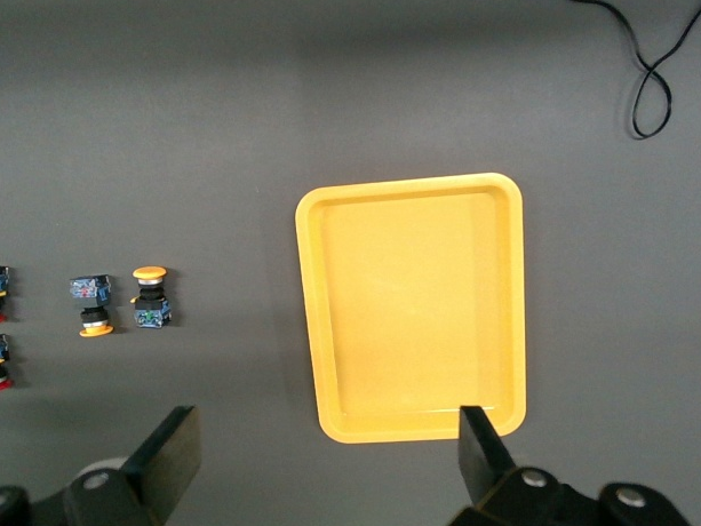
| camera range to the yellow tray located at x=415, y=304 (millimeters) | 567 |
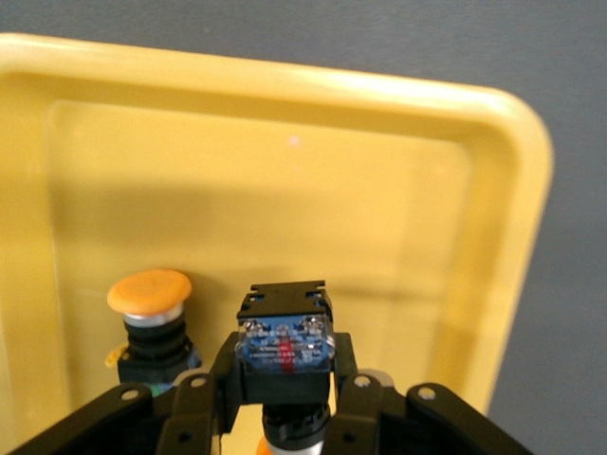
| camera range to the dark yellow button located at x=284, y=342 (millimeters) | 129 |
